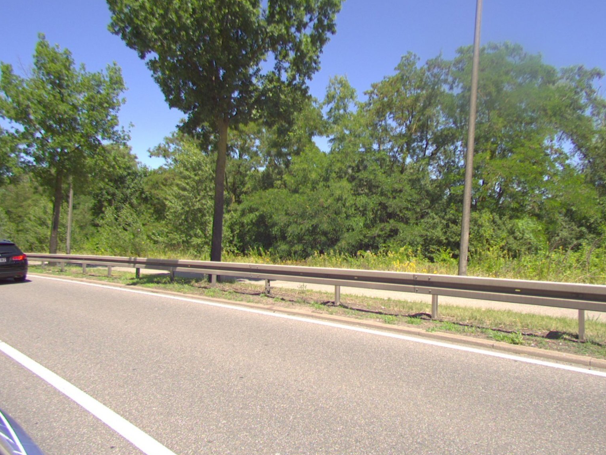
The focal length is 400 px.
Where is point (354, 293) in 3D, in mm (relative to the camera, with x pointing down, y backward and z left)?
(1580, -9727, -1282)

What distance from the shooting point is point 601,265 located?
35.0 ft

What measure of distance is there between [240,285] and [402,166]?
1554cm

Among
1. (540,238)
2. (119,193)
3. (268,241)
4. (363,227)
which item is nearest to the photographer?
(540,238)

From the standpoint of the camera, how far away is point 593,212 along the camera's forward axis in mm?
17220

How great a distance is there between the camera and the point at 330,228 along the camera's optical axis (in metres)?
19.0

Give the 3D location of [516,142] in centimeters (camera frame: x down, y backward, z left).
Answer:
(-392, -1835, -1014)

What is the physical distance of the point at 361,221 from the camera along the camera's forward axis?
69.2 ft

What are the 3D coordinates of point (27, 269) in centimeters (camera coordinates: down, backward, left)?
(125, -1241, 828)

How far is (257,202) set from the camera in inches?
987

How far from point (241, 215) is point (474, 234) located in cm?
1593

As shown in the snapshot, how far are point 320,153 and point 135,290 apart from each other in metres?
16.8

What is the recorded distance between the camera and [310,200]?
2047 cm

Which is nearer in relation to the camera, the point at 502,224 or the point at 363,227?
the point at 502,224

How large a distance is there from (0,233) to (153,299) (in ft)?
126

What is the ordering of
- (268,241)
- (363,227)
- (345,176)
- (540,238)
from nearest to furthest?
(540,238) < (363,227) < (345,176) < (268,241)

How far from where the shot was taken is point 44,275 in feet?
51.1

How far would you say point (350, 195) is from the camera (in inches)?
793

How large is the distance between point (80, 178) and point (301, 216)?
1100cm

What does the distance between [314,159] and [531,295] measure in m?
19.6

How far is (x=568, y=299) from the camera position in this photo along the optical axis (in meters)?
4.64

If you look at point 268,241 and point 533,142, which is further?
point 268,241

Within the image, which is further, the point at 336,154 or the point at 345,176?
the point at 336,154
